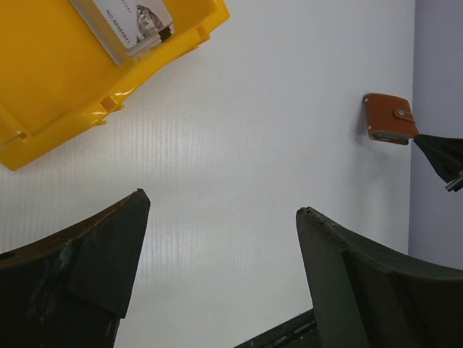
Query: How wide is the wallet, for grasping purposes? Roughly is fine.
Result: 9 cm
